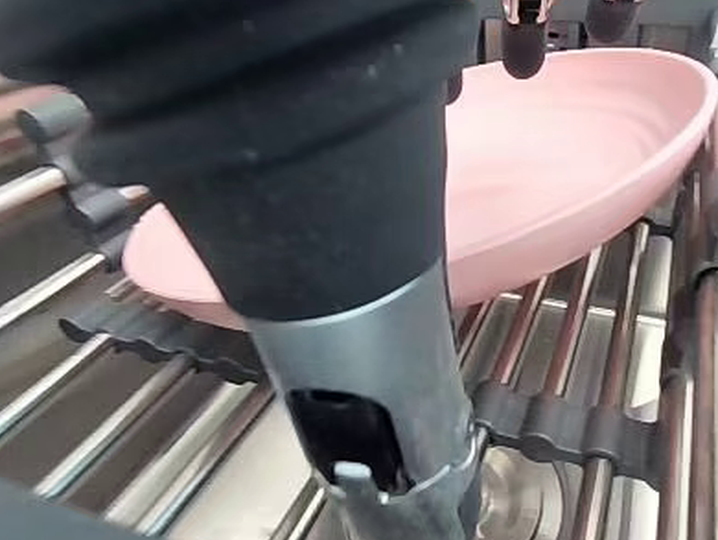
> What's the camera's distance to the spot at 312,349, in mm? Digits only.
63
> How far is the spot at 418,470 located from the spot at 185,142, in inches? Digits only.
1.9
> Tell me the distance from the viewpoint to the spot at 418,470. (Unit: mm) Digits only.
72
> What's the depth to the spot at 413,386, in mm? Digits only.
66
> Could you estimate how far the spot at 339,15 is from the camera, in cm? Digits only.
4.5
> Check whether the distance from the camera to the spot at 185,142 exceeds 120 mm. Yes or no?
No
